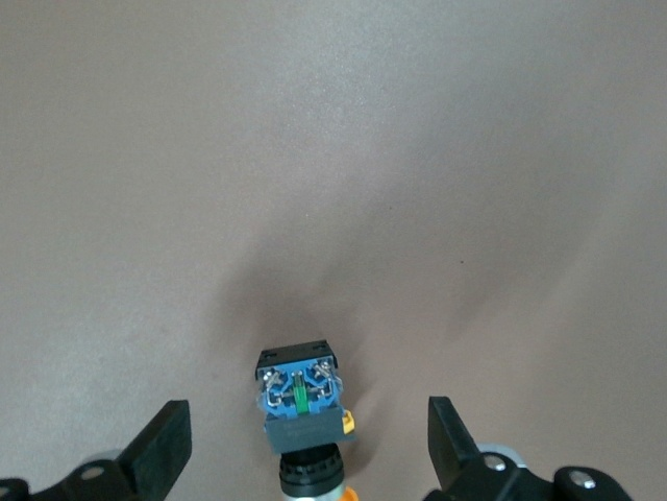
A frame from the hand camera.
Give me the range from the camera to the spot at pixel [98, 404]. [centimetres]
approximately 18.4 centimetres

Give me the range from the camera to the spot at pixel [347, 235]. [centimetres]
approximately 19.7 centimetres

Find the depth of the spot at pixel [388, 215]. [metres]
approximately 0.199 metres

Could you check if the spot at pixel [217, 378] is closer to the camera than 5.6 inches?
no

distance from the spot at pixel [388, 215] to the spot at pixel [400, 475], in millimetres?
approximately 132 millimetres

